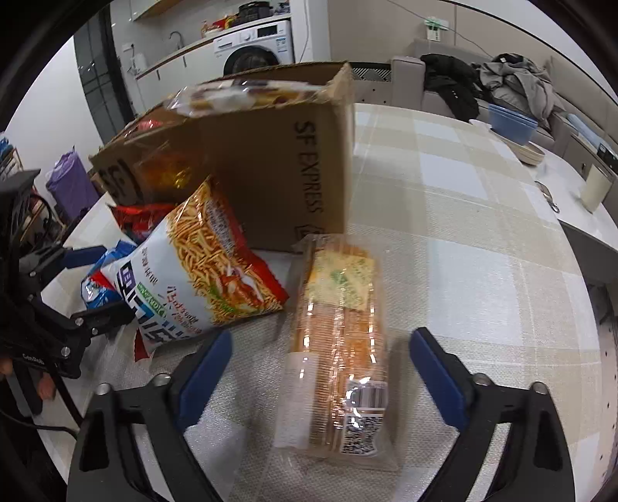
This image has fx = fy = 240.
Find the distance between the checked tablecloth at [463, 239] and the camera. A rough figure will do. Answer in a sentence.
I'd estimate 18 cm.
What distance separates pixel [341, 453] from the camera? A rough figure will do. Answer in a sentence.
It's about 8 cm away.
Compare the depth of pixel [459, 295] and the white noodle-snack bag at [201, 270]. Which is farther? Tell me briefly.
Probably pixel [459, 295].
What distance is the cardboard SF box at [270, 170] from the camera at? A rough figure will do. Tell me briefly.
12 cm, roughly.
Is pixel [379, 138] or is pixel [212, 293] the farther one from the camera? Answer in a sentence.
It's pixel [379, 138].
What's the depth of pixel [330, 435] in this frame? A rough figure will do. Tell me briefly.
8 cm from the camera.
